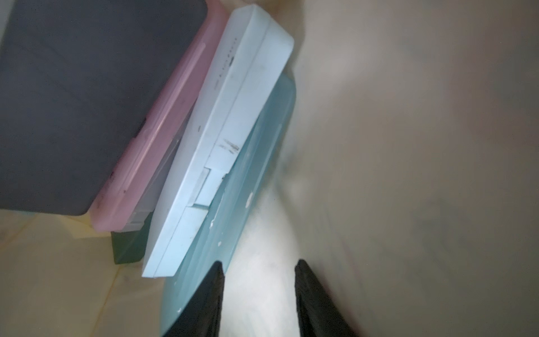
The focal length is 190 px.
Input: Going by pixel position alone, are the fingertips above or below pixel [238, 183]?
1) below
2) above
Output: 1
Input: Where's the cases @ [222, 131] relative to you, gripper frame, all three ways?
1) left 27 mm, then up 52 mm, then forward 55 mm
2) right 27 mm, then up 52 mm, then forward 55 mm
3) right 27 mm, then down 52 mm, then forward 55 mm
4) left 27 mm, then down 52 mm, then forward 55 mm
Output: 1
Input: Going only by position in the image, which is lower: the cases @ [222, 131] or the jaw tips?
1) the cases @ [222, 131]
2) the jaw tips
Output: 2
